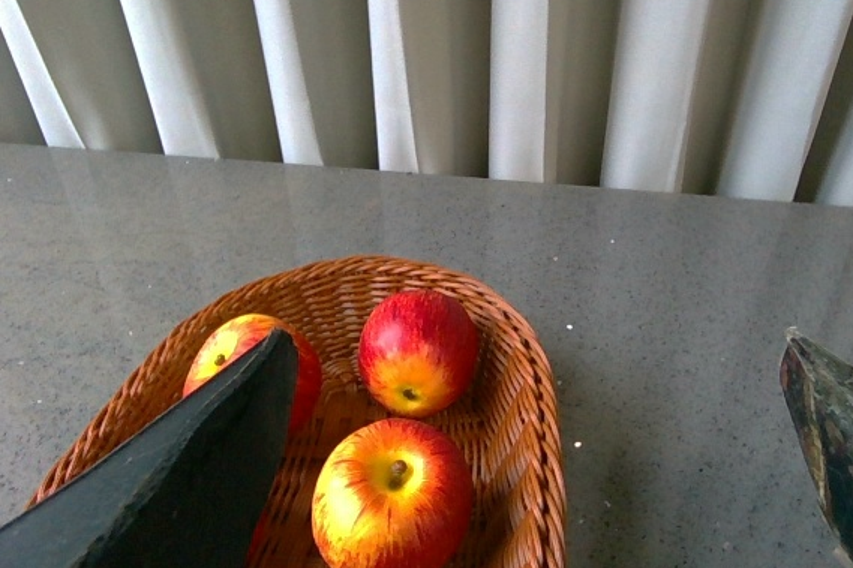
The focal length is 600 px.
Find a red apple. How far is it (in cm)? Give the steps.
Location: (395, 486)
Endpoints: (314, 497), (472, 497)
Size in pixels = 472 - 314 = 158 px
True size ≈ 7.0 cm
Depth = focal length * true size / size in pixels = 600 * 7.0 / 158 = 26.6 cm
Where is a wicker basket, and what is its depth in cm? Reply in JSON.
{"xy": [504, 427], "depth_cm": 33.6}
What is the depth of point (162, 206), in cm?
63.6
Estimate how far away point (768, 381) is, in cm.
42.5
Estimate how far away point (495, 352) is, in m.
0.37
